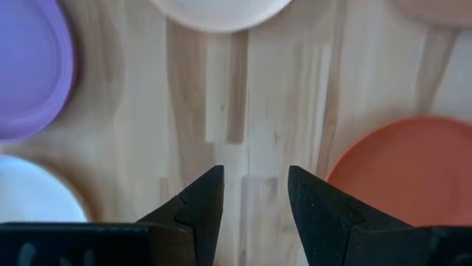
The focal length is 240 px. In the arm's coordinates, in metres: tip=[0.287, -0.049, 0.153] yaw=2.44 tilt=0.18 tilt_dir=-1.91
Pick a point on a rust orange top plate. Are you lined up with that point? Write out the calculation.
Rust orange top plate: pixel (403, 170)
Spot straight below the gripper: (256, 125)
Gap right in the image ≈ 0.167 m
Gap up in the image ≈ -0.051 m
Image right, in the arm's axes = (cos(yaw), sin(yaw)) = (cos(2.44), sin(2.44)) = (-0.764, 0.645)
Image up, in the arm's axes = (-sin(yaw), cos(yaw)) = (-0.645, -0.764)
Move = gap right × image right + gap up × image up = 0.167 × (-0.764, 0.645) + (-0.051) × (-0.645, -0.764) = (-0.095, 0.147) m
Goal = tip + move = (0.287, -0.049) + (-0.095, 0.147) = (0.192, 0.098) m
Length of the move = √((-0.095)² + 0.147²) = 0.175 m
Lined up (within 0.02 m)? 0.175 ≥ 0.02, so no
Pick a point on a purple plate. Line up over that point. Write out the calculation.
Purple plate: pixel (37, 49)
Spot straight below the gripper: (256, 125)
Gap right in the image ≈ -0.239 m
Gap up in the image ≈ 0.086 m
Image right, in the arm's axes = (cos(yaw), sin(yaw)) = (cos(2.44), sin(2.44)) = (-0.764, 0.645)
Image up, in the arm's axes = (-sin(yaw), cos(yaw)) = (-0.645, -0.764)
Move = gap right × image right + gap up × image up = -0.239 × (-0.764, 0.645) + 0.086 × (-0.645, -0.764) = (0.127, -0.220) m
Goal = tip + move = (0.287, -0.049) + (0.127, -0.220) = (0.414, -0.269) m
Length of the move = √(0.127² + (-0.220)²) = 0.254 m
Lined up before the move (within 0.02 m)? 0.254 ≥ 0.02, so no
